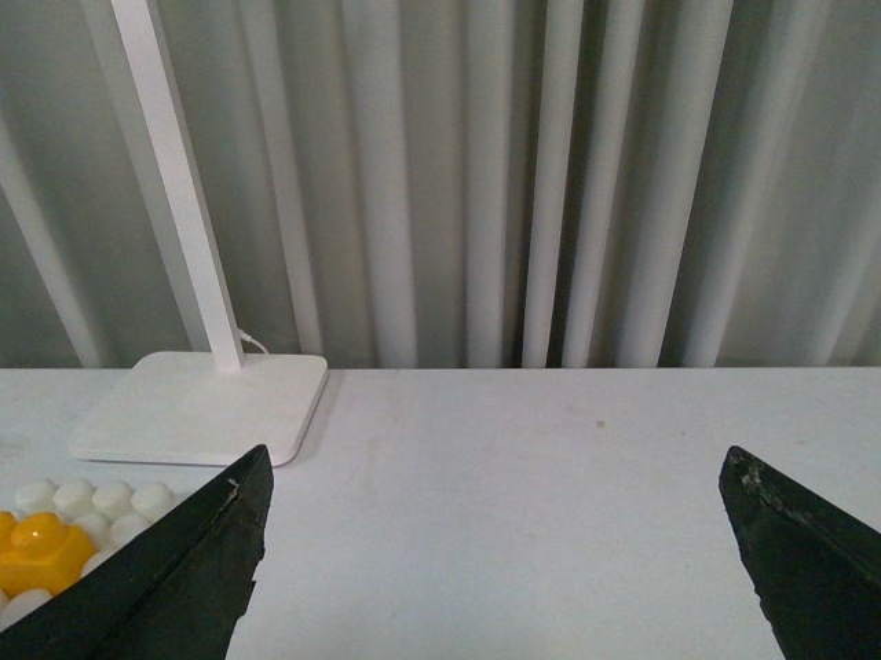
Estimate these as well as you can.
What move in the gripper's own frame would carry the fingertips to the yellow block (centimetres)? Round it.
It's 26 cm to the left, 22 cm down and 15 cm forward.
